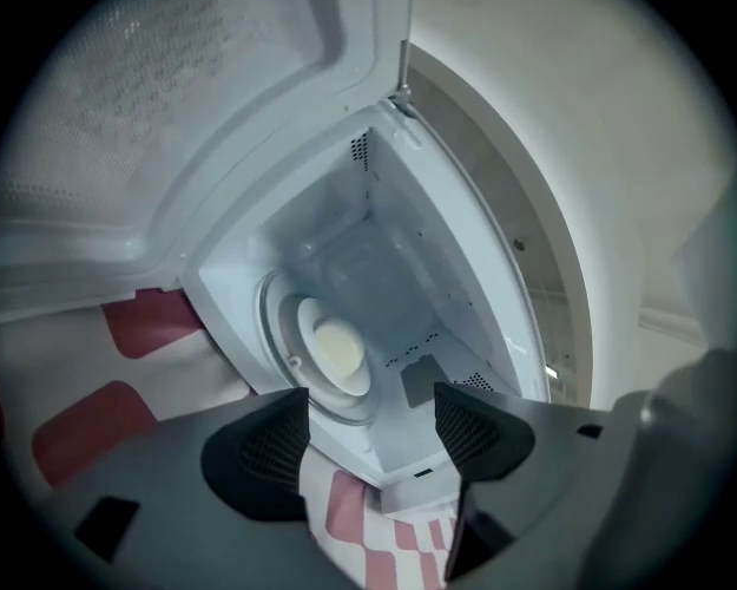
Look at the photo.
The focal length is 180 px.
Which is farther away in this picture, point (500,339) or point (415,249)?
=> Point (415,249).
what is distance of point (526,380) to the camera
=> 13 cm.
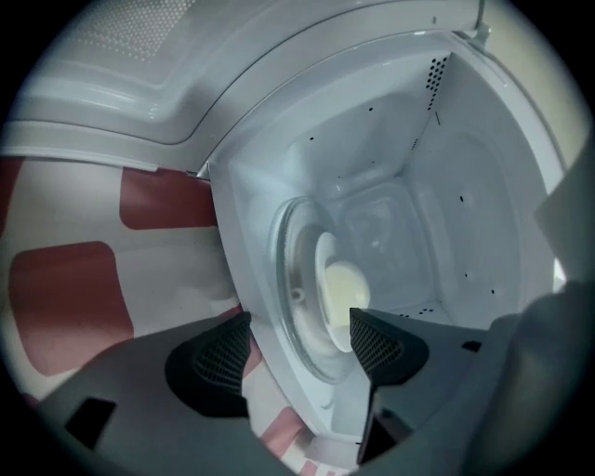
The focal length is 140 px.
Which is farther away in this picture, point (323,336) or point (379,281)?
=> Point (379,281).
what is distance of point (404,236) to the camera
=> 25 cm.
